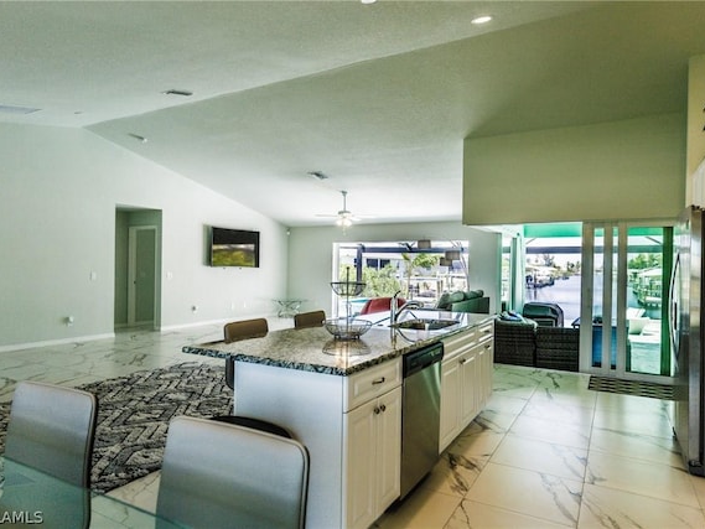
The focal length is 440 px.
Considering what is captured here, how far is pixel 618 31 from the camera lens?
10.4 feet

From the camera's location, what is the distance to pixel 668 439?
3.35 metres

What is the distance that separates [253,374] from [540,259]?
8.10 metres

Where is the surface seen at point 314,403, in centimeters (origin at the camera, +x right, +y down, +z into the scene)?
(-16, 60, 189)

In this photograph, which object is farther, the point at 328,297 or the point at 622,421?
the point at 328,297

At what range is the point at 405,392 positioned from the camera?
226 centimetres

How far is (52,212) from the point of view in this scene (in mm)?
6365

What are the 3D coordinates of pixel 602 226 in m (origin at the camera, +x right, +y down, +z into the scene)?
(3.01, -0.46, 5.32)

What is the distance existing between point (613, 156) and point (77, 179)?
722cm

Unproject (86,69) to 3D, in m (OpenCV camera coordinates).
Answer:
(-2.26, -1.65, 3.75)

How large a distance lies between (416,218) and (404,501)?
7562 millimetres

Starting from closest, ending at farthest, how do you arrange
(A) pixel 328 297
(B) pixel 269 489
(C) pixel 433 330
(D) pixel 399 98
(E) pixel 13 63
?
(B) pixel 269 489 < (C) pixel 433 330 < (E) pixel 13 63 < (D) pixel 399 98 < (A) pixel 328 297

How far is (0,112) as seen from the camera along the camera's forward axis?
508 cm

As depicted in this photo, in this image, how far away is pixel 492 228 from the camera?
627cm

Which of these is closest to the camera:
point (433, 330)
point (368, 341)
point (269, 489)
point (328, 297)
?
point (269, 489)

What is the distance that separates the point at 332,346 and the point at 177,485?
1.14 metres

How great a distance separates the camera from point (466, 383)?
125 inches

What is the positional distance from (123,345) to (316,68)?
501 cm

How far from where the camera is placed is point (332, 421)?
183 cm

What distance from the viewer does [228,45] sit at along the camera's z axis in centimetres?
335

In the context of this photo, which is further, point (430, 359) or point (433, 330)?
point (433, 330)

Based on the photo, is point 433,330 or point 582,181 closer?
point 433,330

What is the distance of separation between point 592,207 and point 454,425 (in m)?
3.30
